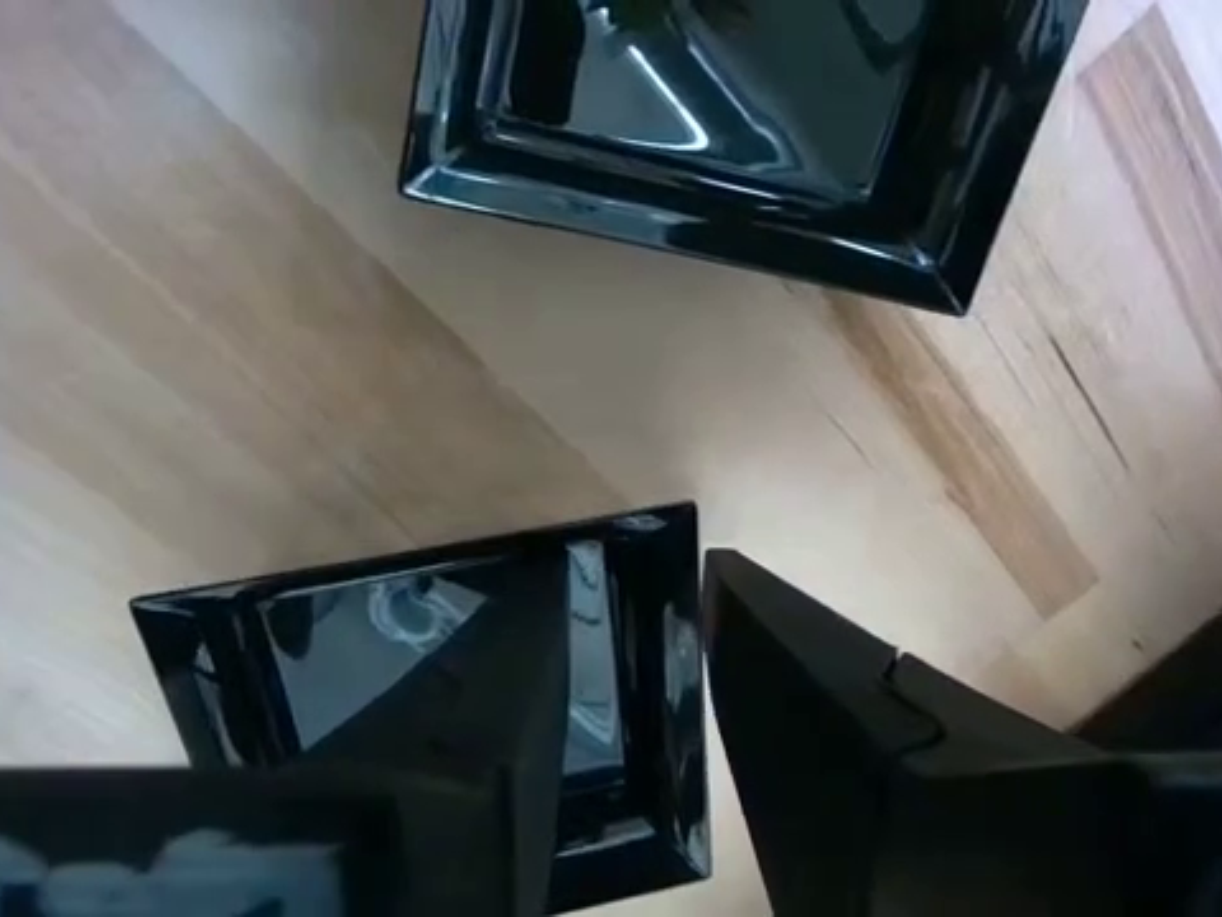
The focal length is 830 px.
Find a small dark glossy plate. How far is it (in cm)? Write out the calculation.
Location: (772, 136)
Opposite edges: (406, 156), (1024, 156)
Span in pixels = 1024 - 406 = 618 px
Actual span ≈ 6.4 cm
Distance = focal length · actual span / span in pixels = 830 · 6.4 / 618 = 8.6 cm
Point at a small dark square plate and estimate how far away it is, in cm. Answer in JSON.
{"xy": [281, 650], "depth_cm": 10.6}
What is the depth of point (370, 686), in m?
0.110
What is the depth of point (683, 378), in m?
0.107
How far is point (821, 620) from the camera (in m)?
0.085
